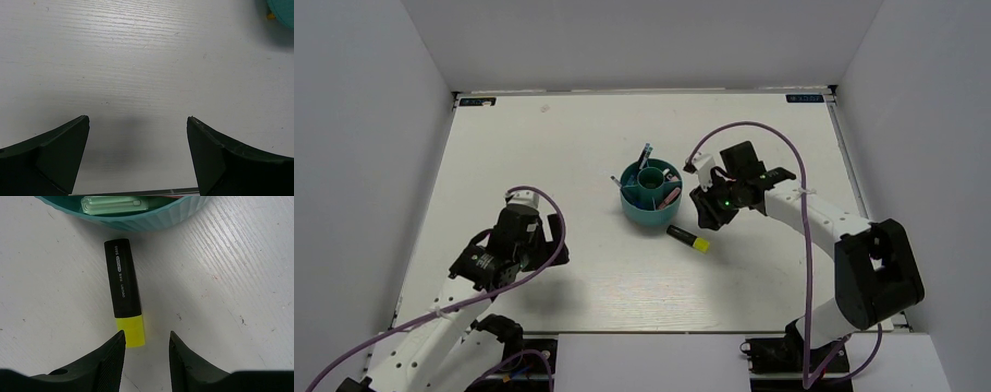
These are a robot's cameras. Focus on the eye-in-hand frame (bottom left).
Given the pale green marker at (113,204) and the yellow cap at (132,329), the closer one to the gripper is the yellow cap.
